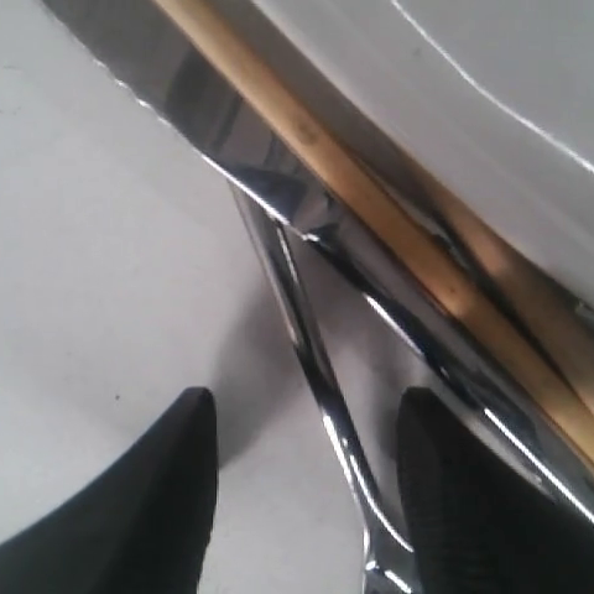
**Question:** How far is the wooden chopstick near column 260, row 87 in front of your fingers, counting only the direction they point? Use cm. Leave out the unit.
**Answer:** 1.7

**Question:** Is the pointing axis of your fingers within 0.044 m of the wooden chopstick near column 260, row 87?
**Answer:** nope

